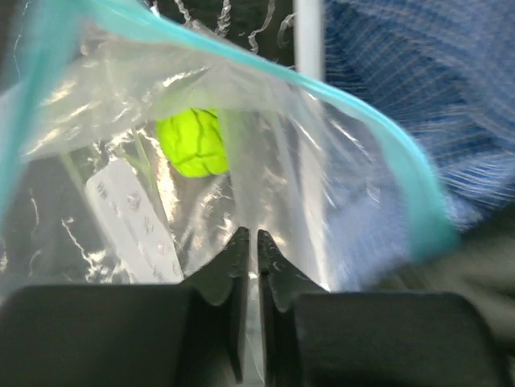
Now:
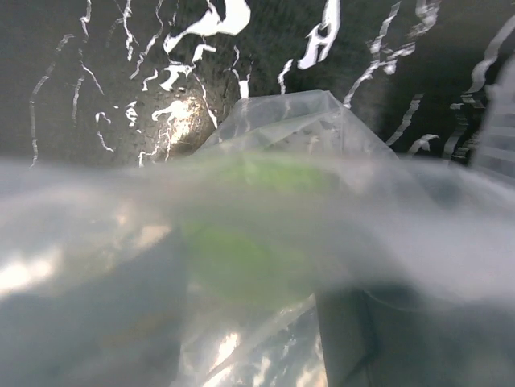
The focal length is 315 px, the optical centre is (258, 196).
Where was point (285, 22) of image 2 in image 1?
out of view
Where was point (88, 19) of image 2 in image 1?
out of view
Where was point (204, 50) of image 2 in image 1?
out of view
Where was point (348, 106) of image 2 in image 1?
[227, 7]
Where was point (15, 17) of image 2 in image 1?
out of view
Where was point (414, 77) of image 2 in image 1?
out of view
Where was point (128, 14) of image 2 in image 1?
out of view
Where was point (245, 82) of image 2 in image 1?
[154, 7]
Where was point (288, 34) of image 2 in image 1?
out of view
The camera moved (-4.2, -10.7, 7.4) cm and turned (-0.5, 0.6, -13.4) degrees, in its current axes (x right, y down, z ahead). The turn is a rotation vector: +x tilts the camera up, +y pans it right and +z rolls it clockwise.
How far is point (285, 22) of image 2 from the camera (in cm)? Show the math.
In image 1: out of view, so can't triangulate
Estimated depth ~ 16.6 cm
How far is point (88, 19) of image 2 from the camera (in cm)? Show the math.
In image 1: out of view, so can't triangulate
Estimated depth ~ 16.5 cm
